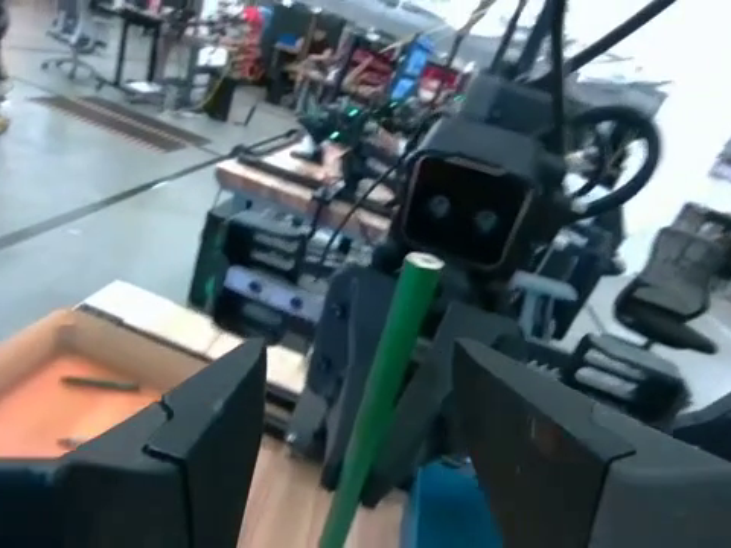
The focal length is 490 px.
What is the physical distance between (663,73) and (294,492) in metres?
4.72

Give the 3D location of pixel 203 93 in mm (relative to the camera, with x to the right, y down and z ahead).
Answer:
(-1689, -1875, 4997)

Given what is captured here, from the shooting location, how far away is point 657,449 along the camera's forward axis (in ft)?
0.21

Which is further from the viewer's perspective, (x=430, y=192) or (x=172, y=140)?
(x=172, y=140)

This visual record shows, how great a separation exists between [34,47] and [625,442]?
6412 mm

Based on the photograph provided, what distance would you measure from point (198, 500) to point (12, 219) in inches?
121.45

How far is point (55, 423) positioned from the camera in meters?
0.48

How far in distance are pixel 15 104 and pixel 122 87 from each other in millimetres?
1278

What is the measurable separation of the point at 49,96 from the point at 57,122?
0.72 meters

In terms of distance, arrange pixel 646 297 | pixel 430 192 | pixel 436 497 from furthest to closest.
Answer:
pixel 646 297 → pixel 436 497 → pixel 430 192

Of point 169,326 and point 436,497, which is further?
point 169,326

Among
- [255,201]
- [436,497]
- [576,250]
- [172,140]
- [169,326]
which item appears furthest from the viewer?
[172,140]

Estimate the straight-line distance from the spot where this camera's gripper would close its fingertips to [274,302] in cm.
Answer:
13.3

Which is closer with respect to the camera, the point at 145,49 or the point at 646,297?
the point at 646,297

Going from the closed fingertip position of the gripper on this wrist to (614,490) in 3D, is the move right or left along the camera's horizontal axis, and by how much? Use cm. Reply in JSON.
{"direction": "right", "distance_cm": 2.9}

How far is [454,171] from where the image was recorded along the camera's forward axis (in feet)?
0.70

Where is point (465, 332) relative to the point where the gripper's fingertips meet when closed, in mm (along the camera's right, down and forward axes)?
(38, 3, 87)

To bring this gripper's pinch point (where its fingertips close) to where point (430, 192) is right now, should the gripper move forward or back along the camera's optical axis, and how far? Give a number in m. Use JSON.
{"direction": "forward", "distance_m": 0.108}

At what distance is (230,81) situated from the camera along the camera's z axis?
502.5 centimetres

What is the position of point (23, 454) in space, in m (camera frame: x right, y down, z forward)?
(-0.301, 0.159, 0.404)

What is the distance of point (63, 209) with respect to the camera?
2.78 m

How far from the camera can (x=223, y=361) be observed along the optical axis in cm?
9.0

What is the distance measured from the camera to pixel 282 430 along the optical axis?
1.937 feet

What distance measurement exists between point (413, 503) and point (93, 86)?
5675 millimetres

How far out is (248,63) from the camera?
4.97 m

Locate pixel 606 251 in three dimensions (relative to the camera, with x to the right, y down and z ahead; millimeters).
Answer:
(731, -67, 1567)

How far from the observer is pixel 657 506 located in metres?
0.05
